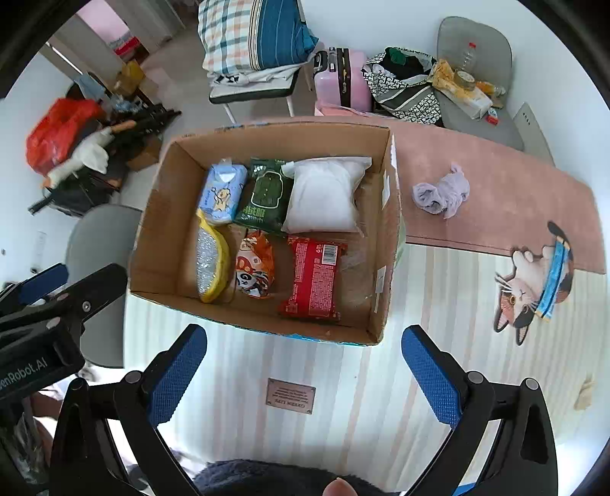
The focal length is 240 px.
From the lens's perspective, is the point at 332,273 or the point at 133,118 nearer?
the point at 332,273

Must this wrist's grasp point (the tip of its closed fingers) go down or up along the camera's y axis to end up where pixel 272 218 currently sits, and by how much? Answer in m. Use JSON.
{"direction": "up", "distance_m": 0.091}

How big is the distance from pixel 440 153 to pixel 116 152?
1.88 m

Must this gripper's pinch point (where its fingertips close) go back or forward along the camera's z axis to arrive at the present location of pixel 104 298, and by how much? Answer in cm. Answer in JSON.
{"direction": "back", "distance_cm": 5.0}

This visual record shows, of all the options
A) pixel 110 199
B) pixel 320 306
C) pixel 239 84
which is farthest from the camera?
pixel 110 199

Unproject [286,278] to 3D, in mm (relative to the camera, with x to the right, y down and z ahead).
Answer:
(-22, 27, 327)

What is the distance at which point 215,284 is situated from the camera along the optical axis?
30.9 centimetres

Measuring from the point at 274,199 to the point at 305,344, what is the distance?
20.6 centimetres

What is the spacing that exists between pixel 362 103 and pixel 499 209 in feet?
2.35

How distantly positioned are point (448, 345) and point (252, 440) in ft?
1.12

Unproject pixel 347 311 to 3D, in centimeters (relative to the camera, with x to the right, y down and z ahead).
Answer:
(5.9, 7.0, 30.2)

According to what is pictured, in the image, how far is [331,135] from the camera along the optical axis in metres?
0.27

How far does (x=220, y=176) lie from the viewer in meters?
0.34

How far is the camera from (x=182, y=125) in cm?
140.6

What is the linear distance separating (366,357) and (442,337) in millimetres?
114

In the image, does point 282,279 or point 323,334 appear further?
point 282,279

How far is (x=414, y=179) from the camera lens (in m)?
0.33

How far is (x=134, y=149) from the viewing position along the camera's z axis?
1.31 metres

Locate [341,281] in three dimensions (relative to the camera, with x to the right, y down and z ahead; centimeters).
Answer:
(5.1, 3.0, 31.1)

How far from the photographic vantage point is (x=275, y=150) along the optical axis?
315mm

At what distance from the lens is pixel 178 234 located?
351 mm

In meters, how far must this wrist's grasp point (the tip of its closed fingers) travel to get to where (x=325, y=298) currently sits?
0.15

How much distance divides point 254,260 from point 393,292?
7.50 inches

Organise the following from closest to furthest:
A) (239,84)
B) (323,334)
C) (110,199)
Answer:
(323,334), (239,84), (110,199)

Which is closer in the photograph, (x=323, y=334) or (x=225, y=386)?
(x=323, y=334)

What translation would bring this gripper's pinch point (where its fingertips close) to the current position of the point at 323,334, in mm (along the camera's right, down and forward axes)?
(20, 39, 95)

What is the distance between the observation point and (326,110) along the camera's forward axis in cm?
78.5
